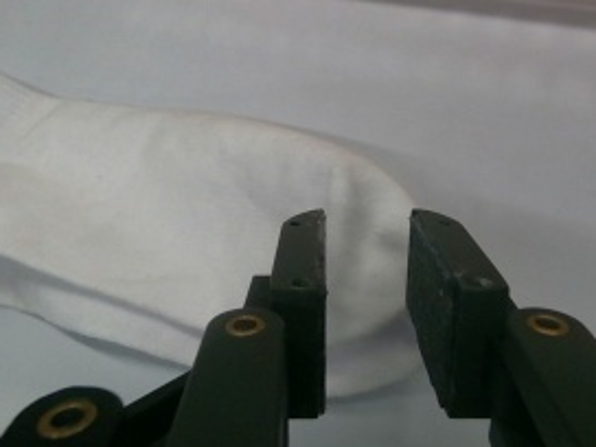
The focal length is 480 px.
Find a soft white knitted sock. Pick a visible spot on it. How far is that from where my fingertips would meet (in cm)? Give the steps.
Where the fingertips would meet: pixel (367, 261), depth ≈ 11.2 cm
Soft white knitted sock: pixel (97, 211), depth ≈ 15.7 cm
Forward = object depth - fingertip depth = 15.7 - 11.2 = 4.5 cm
Right of the fingertips ≈ -8.5 cm
Down from the fingertips ≈ -1.3 cm
Total distance = √(forward² + right² + down²) = √(4.5² + (-8.5)² + (-1.3)²) = 9.7 cm
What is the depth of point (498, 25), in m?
0.17
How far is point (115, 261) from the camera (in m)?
0.15
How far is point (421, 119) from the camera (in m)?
0.16
